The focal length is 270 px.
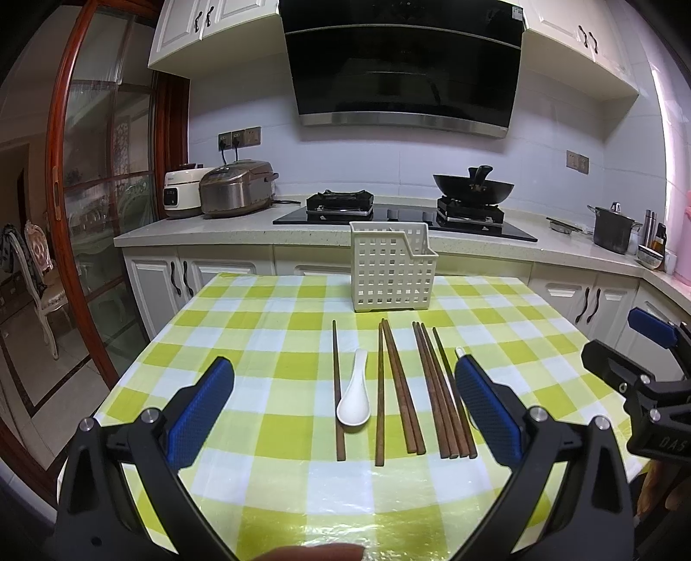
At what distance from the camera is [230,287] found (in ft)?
1.884

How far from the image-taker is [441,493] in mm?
173

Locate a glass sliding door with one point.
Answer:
(99, 215)

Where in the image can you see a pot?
[613, 228]

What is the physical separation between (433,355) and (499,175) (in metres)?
1.080

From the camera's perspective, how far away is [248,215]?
0.925m

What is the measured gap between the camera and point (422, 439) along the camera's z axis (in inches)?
9.08

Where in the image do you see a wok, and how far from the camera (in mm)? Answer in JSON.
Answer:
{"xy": [473, 187], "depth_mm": 721}

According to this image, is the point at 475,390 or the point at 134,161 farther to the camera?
the point at 134,161

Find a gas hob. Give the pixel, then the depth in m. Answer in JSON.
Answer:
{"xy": [341, 207], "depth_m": 0.858}

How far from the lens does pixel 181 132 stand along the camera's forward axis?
1.112m

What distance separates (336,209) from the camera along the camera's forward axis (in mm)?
864

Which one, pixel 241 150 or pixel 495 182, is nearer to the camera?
pixel 495 182

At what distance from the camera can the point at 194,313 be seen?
1.508ft

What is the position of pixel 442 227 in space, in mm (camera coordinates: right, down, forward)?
(269, -156, 684)

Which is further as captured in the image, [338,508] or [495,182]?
[495,182]

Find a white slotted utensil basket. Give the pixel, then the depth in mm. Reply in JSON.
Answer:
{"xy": [391, 267], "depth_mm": 441}

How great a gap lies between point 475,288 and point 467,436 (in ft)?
1.339

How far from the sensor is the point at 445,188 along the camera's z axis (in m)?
0.814

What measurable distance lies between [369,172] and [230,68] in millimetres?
983

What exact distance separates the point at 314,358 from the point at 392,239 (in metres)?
0.221

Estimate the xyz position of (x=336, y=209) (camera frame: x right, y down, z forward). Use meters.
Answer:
(-0.026, -0.252, 0.864)
